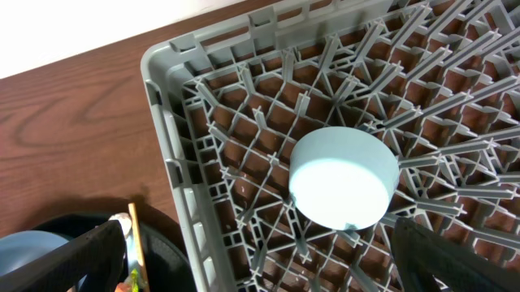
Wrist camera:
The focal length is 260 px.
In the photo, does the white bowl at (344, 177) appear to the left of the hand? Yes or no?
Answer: no
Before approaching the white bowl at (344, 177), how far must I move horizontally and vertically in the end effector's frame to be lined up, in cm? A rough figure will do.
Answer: right 8, then down 6
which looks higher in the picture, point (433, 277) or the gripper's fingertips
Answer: the gripper's fingertips
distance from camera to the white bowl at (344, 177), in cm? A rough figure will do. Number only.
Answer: 25
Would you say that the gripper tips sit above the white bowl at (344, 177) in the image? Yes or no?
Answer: no
